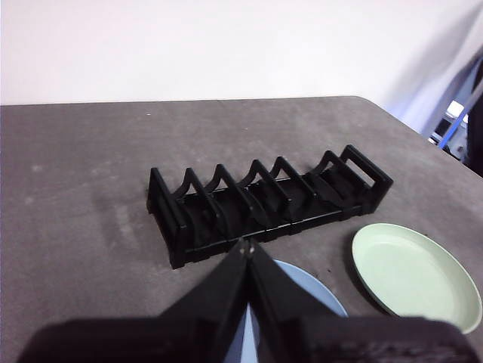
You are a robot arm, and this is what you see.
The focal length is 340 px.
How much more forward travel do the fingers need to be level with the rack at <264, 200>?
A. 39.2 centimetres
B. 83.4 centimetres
A.
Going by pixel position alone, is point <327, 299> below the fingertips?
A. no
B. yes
B.
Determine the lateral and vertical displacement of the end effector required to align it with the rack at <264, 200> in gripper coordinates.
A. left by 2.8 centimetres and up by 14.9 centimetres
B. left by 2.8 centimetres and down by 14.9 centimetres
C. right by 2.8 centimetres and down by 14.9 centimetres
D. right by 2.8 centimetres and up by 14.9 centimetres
C.
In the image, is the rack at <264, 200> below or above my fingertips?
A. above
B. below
A.
